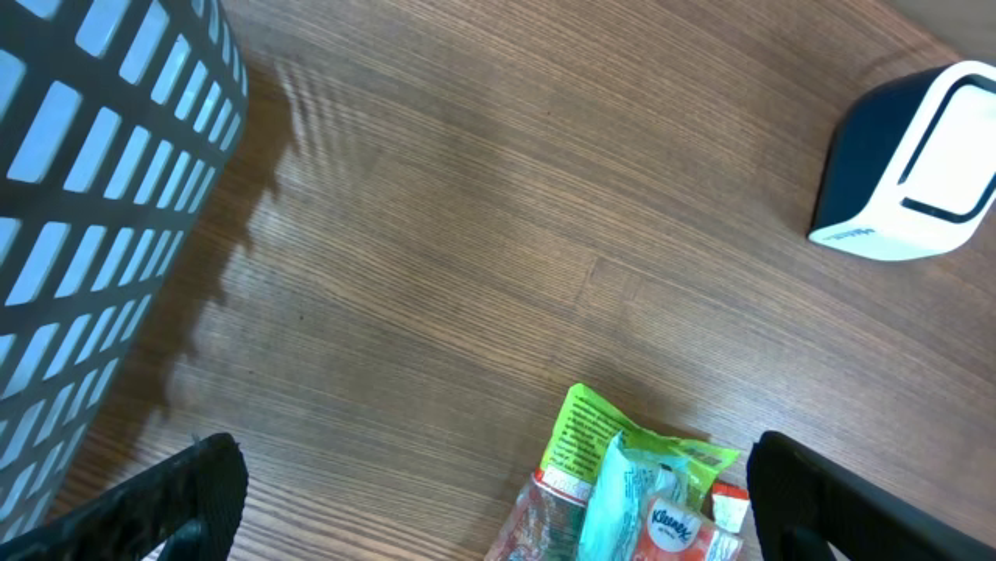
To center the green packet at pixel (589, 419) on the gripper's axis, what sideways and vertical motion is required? 6.0 centimeters right, then 15.8 centimeters down
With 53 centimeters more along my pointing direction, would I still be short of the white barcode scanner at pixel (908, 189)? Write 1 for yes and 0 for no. 0
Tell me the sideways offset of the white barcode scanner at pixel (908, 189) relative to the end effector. 26.8 centimeters right
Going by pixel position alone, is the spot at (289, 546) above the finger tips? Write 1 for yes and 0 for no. 0
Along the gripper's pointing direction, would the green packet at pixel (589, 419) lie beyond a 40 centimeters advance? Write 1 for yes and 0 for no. 0
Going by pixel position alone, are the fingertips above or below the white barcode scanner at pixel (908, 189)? below
